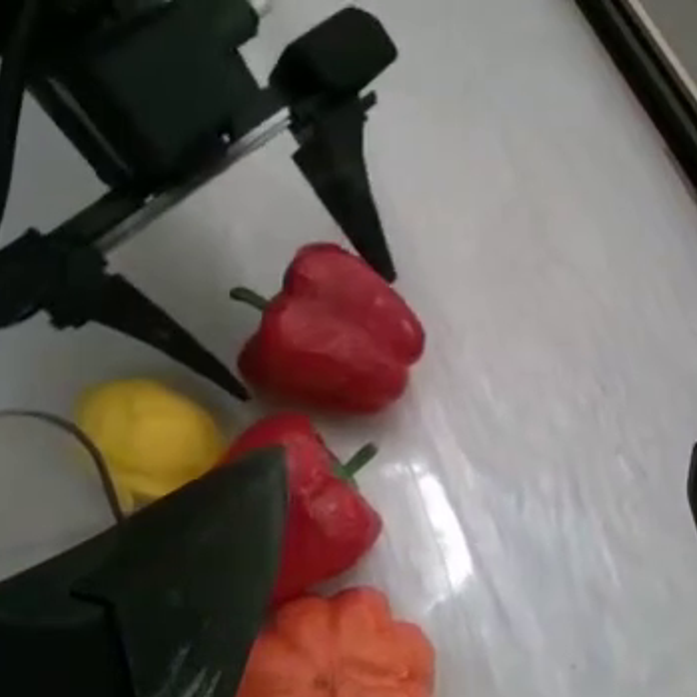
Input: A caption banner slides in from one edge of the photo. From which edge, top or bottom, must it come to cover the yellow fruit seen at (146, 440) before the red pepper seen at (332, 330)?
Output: bottom
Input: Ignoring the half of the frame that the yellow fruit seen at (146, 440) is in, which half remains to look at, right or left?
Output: right
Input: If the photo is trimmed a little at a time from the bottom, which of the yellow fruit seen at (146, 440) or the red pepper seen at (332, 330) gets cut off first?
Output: the yellow fruit
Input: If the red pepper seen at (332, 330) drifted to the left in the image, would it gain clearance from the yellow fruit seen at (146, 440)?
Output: no
